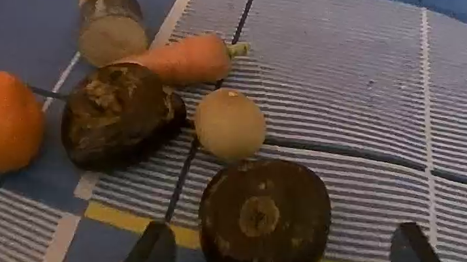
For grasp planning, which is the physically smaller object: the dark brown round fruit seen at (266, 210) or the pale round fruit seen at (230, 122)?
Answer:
The pale round fruit
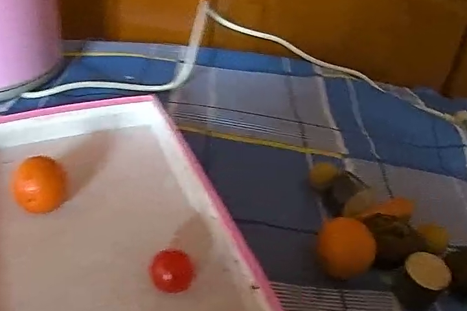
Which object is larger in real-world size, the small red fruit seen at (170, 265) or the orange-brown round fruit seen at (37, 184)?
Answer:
The orange-brown round fruit
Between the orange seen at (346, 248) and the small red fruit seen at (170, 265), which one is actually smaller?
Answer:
The small red fruit
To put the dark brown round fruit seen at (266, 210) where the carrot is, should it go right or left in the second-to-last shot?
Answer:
Left
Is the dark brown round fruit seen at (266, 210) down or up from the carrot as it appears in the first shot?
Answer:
Down
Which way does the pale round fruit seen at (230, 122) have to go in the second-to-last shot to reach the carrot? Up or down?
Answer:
Up
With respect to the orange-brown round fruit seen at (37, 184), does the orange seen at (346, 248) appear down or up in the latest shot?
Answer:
Down
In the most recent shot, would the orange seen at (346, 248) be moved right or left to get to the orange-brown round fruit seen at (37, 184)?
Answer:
Left
